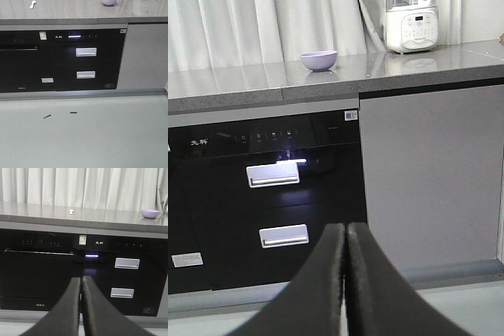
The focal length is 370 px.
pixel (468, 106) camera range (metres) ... 1.13
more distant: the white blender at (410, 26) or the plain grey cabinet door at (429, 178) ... white blender
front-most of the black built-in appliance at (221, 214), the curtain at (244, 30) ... black built-in appliance
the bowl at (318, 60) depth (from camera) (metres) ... 1.25
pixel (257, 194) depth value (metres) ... 1.24
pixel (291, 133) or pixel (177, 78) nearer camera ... pixel (291, 133)
